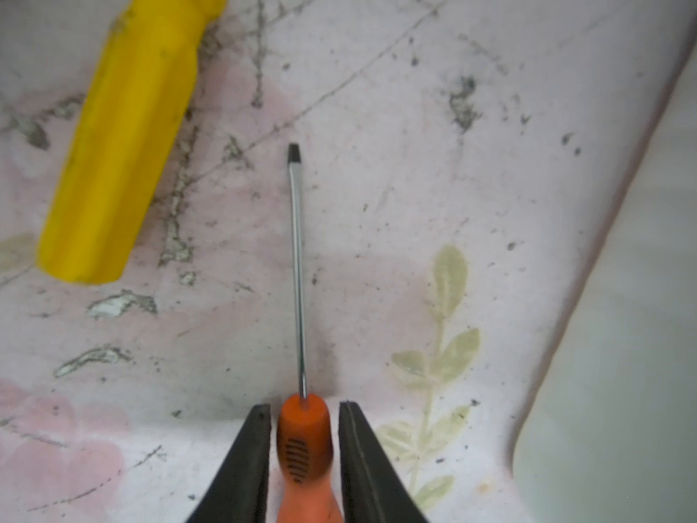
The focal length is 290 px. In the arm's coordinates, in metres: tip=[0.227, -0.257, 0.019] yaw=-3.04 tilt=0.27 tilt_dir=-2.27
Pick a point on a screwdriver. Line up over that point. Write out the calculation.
Screwdriver: at (303, 433)
Going straight down, the gripper lands at: (300, 402)
Error right in the image ≈ -0.002 m
Error up in the image ≈ 0.006 m (measured in the arm's xy plane; from this camera angle, the point appears below the landing spot)
Image right, in the arm's axes = (cos(yaw), sin(yaw)) = (cos(-3.04), sin(-3.04)) = (-0.995, -0.101)
Image up, in the arm's axes = (-sin(yaw), cos(yaw)) = (0.101, -0.995)
Move = error right × image right + error up × image up = -0.002 × (-0.995, -0.101) + 0.006 × (0.101, -0.995) = (0.003, -0.006) m
Goal = tip + move = (0.227, -0.257) + (0.003, -0.006) = (0.230, -0.263) m
Length of the move = √(0.003² + (-0.006)²) = 0.007 m
Lined up already (within 0.02 m)? 0.007 < 0.02, so yes
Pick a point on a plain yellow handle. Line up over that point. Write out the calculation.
Plain yellow handle: at (146, 73)
Going straight down, the gripper lands at: (300, 402)
Error right in the image ≈ -0.032 m
Error up in the image ≈ 0.091 m
Image right, in the arm's axes = (cos(yaw), sin(yaw)) = (cos(-3.04), sin(-3.04)) = (-0.995, -0.101)
Image up, in the arm's axes = (-sin(yaw), cos(yaw)) = (0.101, -0.995)
Move = error right × image right + error up × image up = -0.032 × (-0.995, -0.101) + 0.091 × (0.101, -0.995) = (0.041, -0.087) m
Goal = tip + move = (0.227, -0.257) + (0.041, -0.087) = (0.268, -0.344) m
Length of the move = √(0.041² + (-0.087)²) = 0.096 m
Lined up already (within 0.02 m)? 0.096 ≥ 0.02, so no
